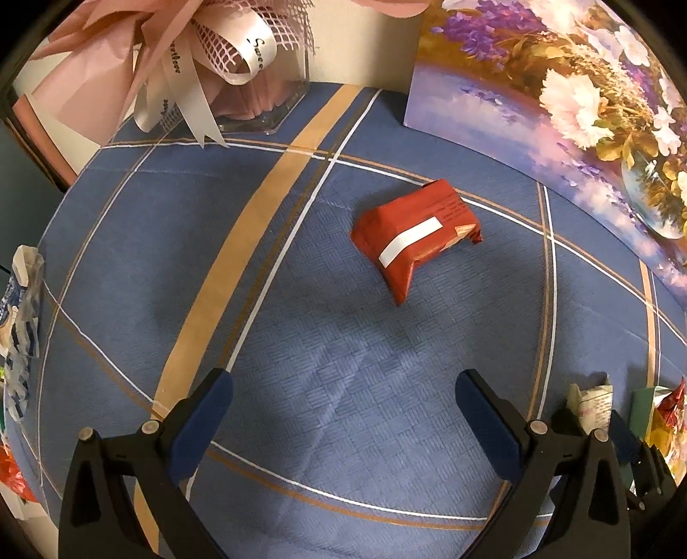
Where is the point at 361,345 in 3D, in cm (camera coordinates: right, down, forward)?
(1.1, 2.9, 14.9)

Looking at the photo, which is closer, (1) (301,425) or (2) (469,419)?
(2) (469,419)

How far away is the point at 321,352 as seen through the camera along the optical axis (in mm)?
148

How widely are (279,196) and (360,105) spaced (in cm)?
15.4

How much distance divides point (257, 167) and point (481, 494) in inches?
11.75

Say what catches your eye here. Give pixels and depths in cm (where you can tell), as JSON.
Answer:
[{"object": "red snack packet", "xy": [414, 234], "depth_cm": 14.5}, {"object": "blue checked tablecloth", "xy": [300, 344], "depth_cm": 15.0}, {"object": "pink ribbon bouquet", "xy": [171, 64]}, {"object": "floral painting", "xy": [558, 107]}]

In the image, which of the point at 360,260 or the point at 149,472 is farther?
the point at 360,260

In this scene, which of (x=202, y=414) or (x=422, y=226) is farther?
(x=422, y=226)

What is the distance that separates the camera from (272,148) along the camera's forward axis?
0.682 feet

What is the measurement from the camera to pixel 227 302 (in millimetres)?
158

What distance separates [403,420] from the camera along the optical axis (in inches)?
5.27

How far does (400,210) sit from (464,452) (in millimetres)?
152

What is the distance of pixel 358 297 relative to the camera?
15.9 centimetres

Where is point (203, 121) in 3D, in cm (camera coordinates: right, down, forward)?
(-11.2, -13.9, 15.6)

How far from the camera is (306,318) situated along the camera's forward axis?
0.15 meters

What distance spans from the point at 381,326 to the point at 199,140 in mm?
213

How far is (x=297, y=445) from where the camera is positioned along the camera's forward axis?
0.425 ft

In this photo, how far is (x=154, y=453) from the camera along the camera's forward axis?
4.9 centimetres
